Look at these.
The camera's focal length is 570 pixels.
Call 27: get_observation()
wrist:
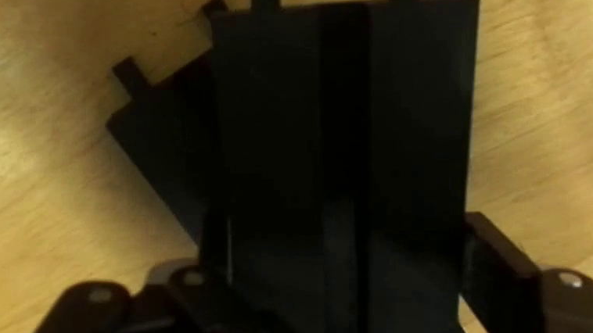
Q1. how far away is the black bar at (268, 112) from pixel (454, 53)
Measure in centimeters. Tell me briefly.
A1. About 4.7 centimeters.

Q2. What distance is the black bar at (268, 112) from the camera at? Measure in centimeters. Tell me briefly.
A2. Looks like 14.8 centimeters.

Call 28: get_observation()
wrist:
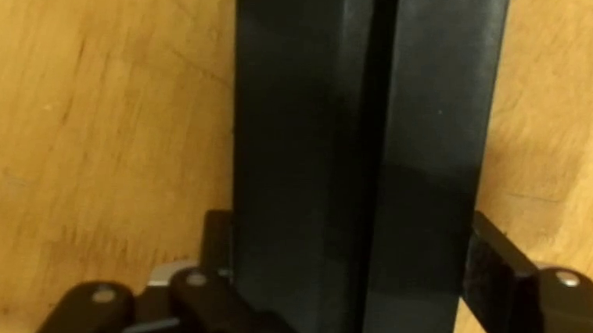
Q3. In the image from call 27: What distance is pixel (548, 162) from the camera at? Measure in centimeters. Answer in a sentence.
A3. Its depth is about 23.0 centimeters.

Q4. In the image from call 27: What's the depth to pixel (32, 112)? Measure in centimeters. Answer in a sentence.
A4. It's roughly 18.6 centimeters from the lens.

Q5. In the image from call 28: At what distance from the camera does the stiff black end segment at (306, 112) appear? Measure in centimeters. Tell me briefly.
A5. About 14.4 centimeters.

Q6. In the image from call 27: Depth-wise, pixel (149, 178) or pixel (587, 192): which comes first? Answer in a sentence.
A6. Pixel (149, 178) is closest.

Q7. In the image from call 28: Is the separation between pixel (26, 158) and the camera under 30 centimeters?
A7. yes

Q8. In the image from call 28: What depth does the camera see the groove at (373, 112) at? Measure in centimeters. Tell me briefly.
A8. Depth: 15.2 centimeters.

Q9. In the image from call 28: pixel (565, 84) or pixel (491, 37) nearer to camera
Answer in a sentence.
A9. The nearer one is pixel (491, 37).

